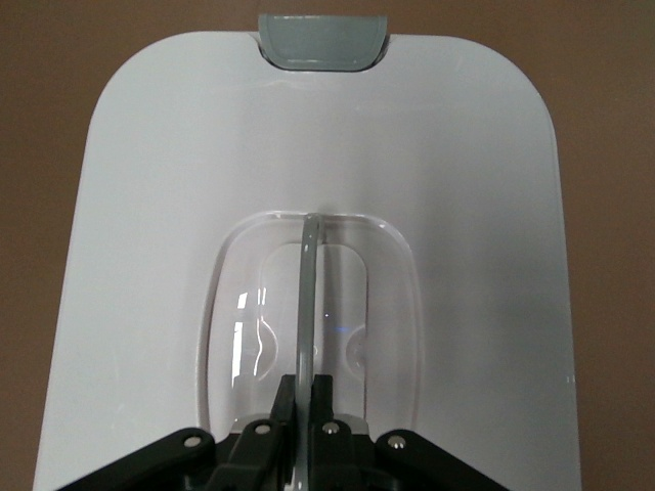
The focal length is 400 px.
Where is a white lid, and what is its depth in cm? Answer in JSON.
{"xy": [185, 184], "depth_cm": 19.9}
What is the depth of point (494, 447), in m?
0.174
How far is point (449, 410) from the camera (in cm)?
17.6
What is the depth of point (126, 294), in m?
0.183
